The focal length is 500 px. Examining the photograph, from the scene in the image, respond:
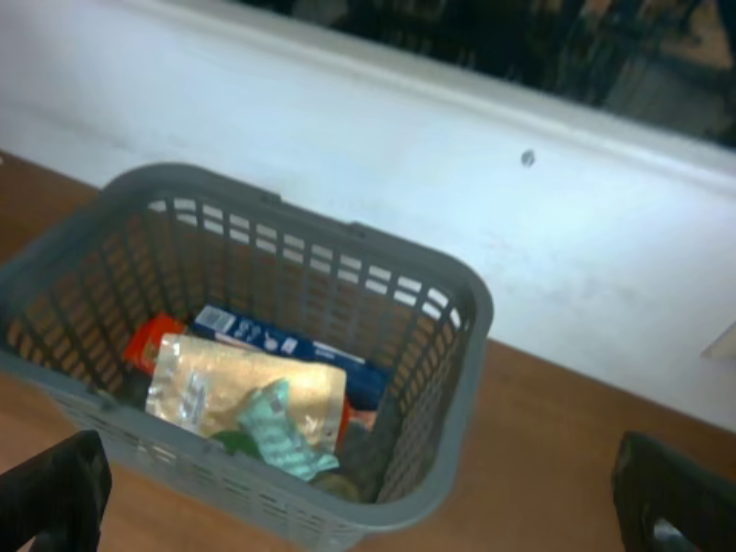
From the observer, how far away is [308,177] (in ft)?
2.487

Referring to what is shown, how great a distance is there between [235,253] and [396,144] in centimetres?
25.7

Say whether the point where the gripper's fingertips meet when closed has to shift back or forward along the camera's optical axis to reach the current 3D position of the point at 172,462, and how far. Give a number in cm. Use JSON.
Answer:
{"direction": "forward", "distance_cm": 35.3}

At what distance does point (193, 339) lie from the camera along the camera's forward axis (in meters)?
0.610

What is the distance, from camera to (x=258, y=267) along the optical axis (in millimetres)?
630

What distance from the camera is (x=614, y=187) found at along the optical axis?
60.3cm

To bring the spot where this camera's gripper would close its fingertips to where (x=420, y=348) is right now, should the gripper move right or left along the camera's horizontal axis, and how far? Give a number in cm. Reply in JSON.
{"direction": "right", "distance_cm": 6.6}

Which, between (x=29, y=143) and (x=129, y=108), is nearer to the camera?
(x=129, y=108)

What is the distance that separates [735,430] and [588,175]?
0.513 meters

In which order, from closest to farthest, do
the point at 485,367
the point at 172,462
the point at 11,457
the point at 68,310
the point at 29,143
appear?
the point at 172,462
the point at 68,310
the point at 11,457
the point at 485,367
the point at 29,143

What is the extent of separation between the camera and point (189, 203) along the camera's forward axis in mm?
658

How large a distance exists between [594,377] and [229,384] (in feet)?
1.904

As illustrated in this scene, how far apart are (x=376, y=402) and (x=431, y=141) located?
341 mm

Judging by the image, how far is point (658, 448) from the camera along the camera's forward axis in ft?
0.272

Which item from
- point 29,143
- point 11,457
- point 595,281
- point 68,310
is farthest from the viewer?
point 29,143

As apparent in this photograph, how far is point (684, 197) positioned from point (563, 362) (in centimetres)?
33.8

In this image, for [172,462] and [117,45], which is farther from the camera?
[117,45]

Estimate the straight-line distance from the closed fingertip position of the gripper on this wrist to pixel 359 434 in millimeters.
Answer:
574

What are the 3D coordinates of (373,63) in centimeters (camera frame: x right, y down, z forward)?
(0.7, -26.4, 61.7)

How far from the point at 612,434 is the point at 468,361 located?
43.9cm

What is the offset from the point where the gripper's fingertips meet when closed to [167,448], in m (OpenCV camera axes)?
(-0.147, 0.093, 0.270)

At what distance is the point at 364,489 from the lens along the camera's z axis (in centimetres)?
60.5

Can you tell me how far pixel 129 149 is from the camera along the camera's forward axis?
86.3 cm

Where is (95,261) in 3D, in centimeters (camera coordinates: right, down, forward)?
(-29.3, -1.6, 53.1)

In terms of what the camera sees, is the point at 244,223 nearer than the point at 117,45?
Yes

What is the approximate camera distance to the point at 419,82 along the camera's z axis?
1.986ft

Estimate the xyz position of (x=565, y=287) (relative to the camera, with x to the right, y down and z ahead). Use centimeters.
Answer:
(28.5, 1.7, 72.2)
